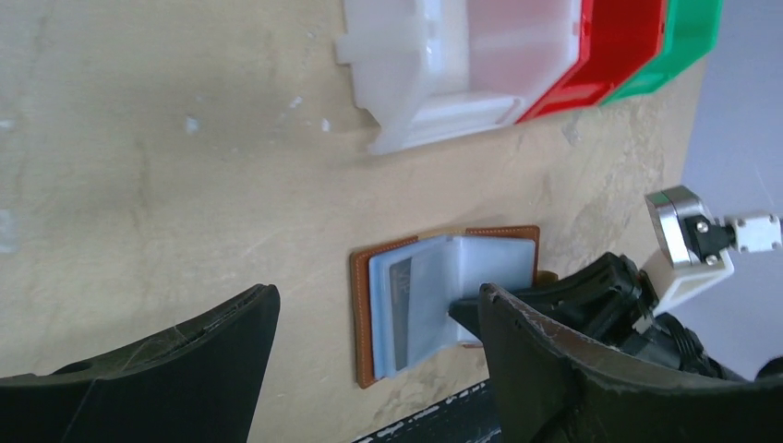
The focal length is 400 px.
Q1. When the white bin at [458, 62] is moved to the wallet at [528, 233], is the motion up or down in the image?
A1. down

Q2. In this photo, is the gripper on the left or the right side of the white bin at [458, 62]?
A2. left

Q3. In this image, should the gripper shift left or right to widen the gap between itself and the wallet at [528, 233]?
A3. left

Q4. moving the gripper 300 millimetres forward: do the fingertips end up short of the wallet at [528, 233]?
A4. no

